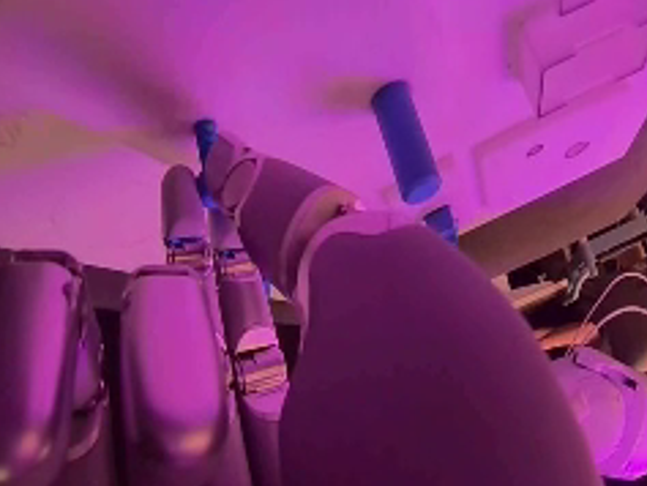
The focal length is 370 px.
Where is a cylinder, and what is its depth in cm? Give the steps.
Location: (394, 105)
Endpoints: (387, 86), (425, 200)
Size in pixels = sqrt((425 - 387)**2 + (200 - 86)**2) = 120 px
Physical size ~ 4.2 cm
Depth = focal length * physical size / size in pixels = 370 * 4.2 / 120 = 12.9 cm
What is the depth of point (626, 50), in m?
0.123
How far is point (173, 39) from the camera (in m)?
0.101
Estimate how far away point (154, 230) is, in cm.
19.6
